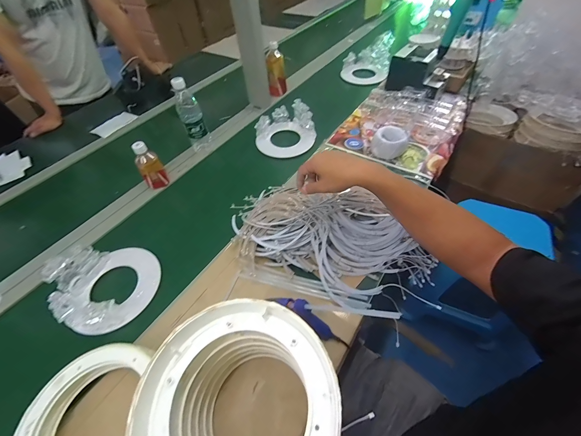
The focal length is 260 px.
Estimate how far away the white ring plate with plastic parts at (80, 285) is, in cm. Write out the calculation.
Edge pixels: (41, 276), (161, 276)
Real span ≈ 25.1 cm
Apparent span = 161 - 41 = 120 px
Depth = focal length · real span / apparent span = 260 · 25.1 / 120 = 54.4 cm
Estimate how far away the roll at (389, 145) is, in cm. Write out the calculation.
Edge pixels: (370, 142), (408, 142)
Real span ≈ 11.2 cm
Apparent span = 408 - 370 = 38 px
Depth = focal length · real span / apparent span = 260 · 11.2 / 38 = 76.6 cm
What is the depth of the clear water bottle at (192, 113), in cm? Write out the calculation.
Edge pixels: (173, 77), (205, 146)
Real span ≈ 22.8 cm
Apparent span = √((205 - 173)² + (146 - 77)²) = 76 px
Depth = focal length · real span / apparent span = 260 · 22.8 / 76 = 78.0 cm
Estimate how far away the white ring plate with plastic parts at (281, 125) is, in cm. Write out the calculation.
Edge pixels: (255, 128), (315, 128)
Real span ≈ 19.7 cm
Apparent span = 315 - 255 = 60 px
Depth = focal length · real span / apparent span = 260 · 19.7 / 60 = 85.4 cm
